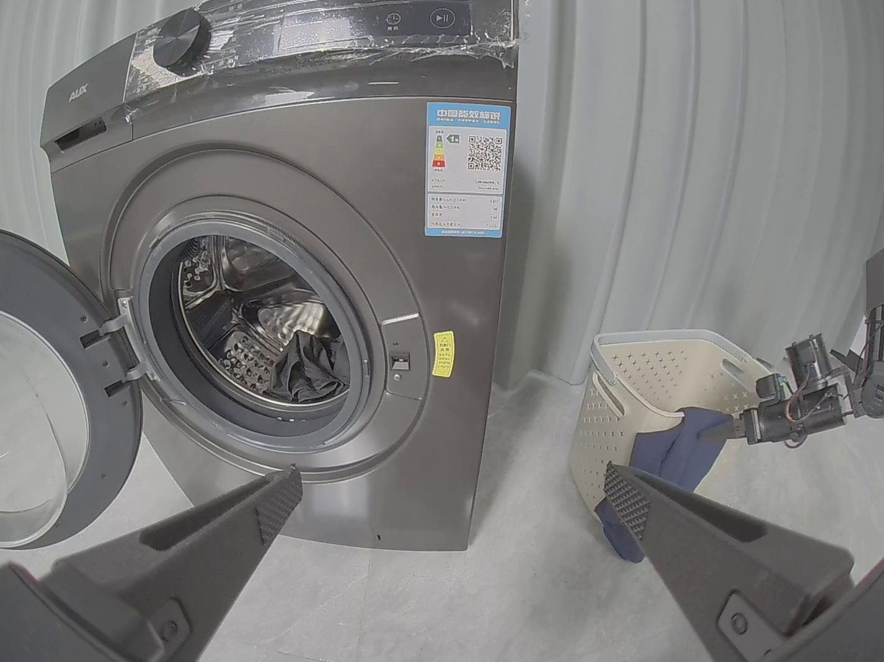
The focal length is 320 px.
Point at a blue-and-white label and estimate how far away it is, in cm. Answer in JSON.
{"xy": [468, 168], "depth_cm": 24.6}
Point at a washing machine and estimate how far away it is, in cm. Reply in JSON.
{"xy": [349, 146], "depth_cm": 23.7}
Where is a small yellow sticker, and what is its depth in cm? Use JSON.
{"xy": [444, 355], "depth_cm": 32.3}
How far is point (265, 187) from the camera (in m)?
0.259
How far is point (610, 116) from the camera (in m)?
0.672
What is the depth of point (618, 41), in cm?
58.0
